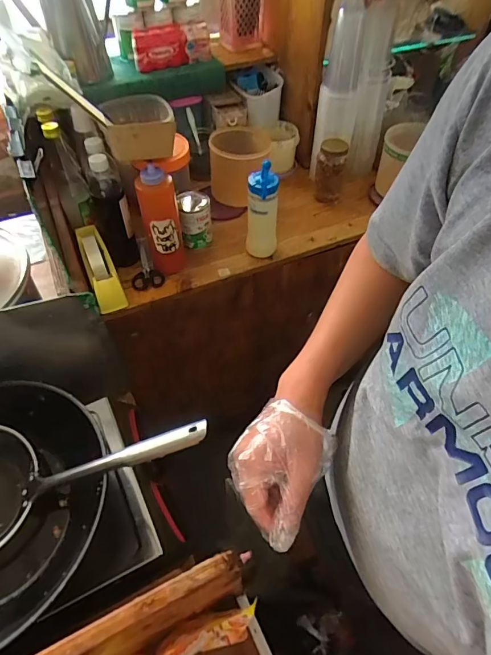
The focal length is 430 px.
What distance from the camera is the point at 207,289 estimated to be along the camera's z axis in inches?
35.24

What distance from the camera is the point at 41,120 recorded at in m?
0.795

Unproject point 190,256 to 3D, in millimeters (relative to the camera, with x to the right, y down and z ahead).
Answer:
(-121, -157, 937)

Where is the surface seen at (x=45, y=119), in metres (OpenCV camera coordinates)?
(-0.375, -0.388, 0.799)

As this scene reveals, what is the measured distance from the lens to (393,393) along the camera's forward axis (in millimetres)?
331

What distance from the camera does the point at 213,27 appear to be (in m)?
1.110

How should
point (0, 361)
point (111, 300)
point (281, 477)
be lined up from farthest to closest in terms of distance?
1. point (111, 300)
2. point (0, 361)
3. point (281, 477)

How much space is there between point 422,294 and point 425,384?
0.204ft

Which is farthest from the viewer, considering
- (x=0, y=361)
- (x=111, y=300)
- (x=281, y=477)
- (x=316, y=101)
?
(x=316, y=101)

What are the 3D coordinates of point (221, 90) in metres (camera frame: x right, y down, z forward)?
(-0.064, -0.624, 1.123)

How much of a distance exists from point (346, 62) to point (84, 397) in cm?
94.8

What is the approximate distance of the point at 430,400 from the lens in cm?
29.2

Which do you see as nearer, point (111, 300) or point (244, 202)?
point (111, 300)

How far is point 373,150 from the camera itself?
1130mm

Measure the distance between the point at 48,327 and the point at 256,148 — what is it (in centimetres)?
73.8

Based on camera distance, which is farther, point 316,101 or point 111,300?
point 316,101

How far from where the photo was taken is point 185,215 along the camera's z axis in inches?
34.87

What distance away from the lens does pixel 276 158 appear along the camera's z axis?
1.059 m

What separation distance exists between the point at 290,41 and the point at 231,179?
0.356 m

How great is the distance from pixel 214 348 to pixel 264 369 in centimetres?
19.6

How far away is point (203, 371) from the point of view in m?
1.141

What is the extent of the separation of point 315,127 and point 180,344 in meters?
0.628

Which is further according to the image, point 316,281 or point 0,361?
point 316,281
